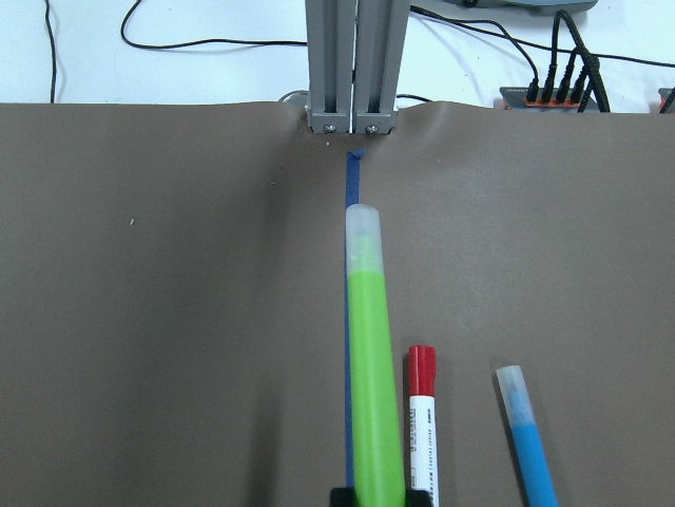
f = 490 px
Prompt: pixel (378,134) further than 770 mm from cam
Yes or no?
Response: No.

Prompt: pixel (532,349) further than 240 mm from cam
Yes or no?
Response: Yes.

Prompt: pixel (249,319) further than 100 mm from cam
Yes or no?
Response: Yes.

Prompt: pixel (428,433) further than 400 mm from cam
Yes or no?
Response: No.

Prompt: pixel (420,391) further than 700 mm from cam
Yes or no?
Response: No.

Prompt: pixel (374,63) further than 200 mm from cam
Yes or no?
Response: Yes.

